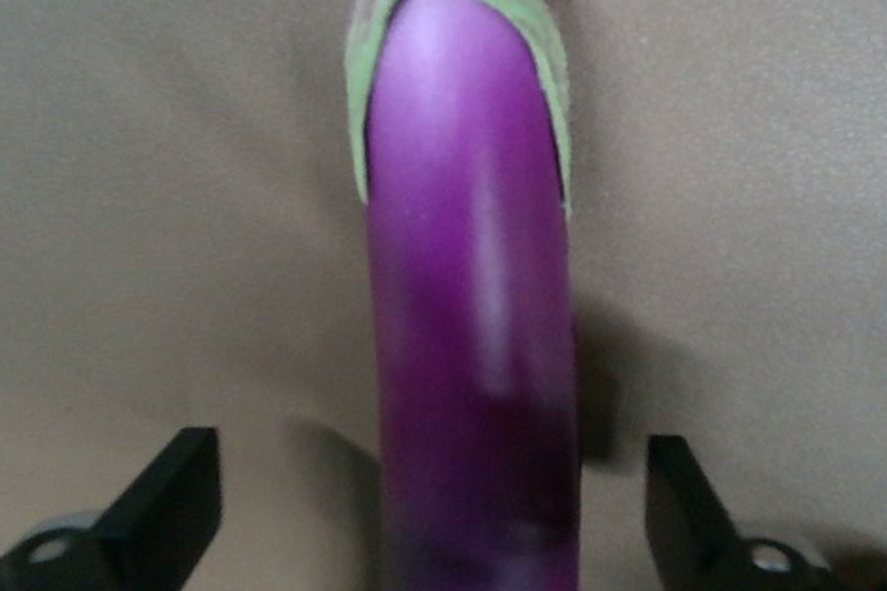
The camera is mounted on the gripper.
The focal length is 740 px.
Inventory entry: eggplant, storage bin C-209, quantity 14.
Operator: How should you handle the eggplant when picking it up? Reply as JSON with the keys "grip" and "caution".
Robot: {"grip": "close gently around the middle of the body", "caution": "avoid squeezing hard, which could bruise or dent it"}
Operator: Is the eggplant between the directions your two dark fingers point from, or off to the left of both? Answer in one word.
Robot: Between
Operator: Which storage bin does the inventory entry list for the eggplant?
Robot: Bin C-209
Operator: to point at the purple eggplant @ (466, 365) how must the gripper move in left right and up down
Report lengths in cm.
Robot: 0.8 cm right and 3.9 cm up
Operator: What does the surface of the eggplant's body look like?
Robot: It looks smooth and shiny, with a pale streak of reflected light.
